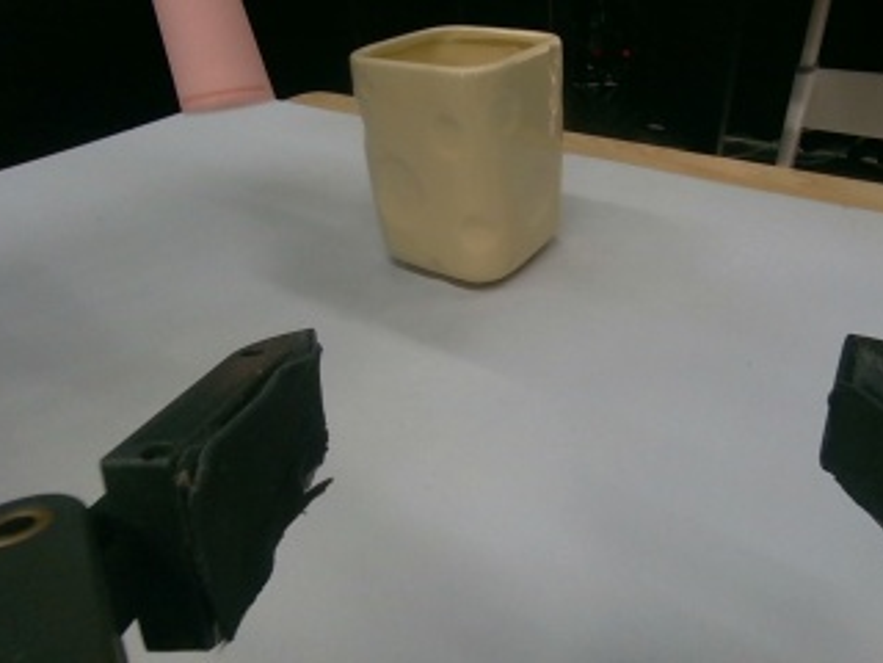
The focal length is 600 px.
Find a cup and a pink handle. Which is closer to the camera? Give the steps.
Cup: at (459, 84), depth ≈ 24.9 cm
Pink handle: at (211, 45), depth ≈ 18.5 cm
Depths: 18.5 < 24.9
Answer: pink handle
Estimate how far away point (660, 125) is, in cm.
180.4
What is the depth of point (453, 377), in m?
0.26
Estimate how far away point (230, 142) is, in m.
0.52
